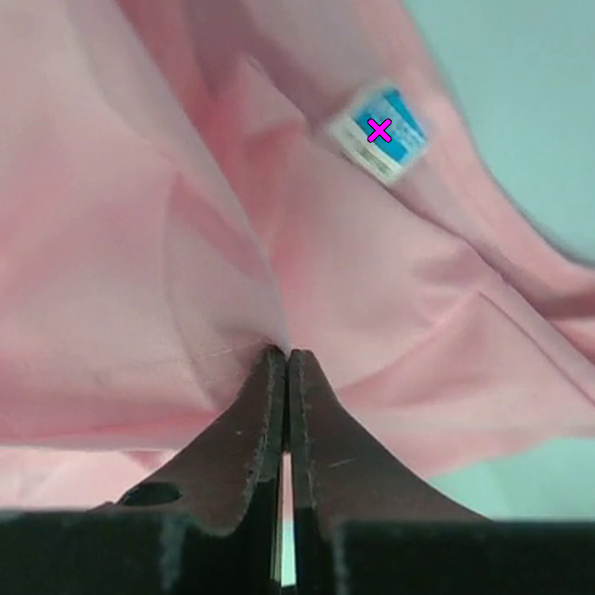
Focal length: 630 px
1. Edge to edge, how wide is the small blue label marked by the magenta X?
0.9 in
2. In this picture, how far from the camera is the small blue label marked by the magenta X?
7.3 in
